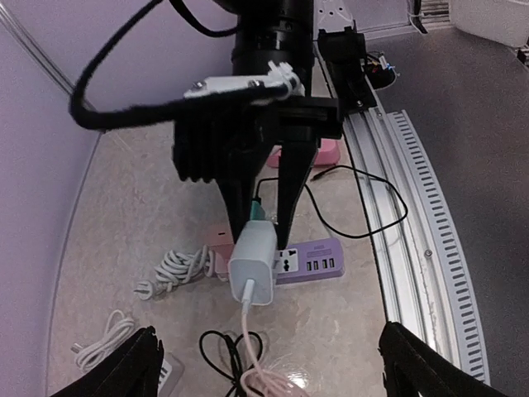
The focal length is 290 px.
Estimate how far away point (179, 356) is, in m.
0.403
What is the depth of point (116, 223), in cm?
60.0
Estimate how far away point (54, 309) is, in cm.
53.9
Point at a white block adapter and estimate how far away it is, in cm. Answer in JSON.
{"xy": [254, 251], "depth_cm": 17.9}
